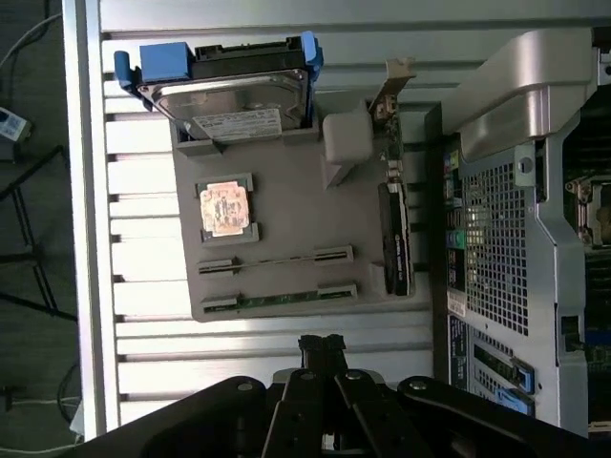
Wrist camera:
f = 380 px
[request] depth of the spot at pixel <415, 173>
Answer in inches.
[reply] 14.6 inches from the camera.
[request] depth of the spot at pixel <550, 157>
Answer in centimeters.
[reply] The spot at pixel <550, 157> sits about 21.9 centimeters away.
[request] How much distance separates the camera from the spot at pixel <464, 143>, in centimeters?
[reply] Its depth is about 30.8 centimeters.
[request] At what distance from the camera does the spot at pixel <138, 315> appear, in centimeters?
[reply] 37.3 centimeters from the camera.
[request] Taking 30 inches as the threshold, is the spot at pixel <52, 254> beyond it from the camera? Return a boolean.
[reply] True
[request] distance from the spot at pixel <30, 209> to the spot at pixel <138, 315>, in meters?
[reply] ~1.100 meters
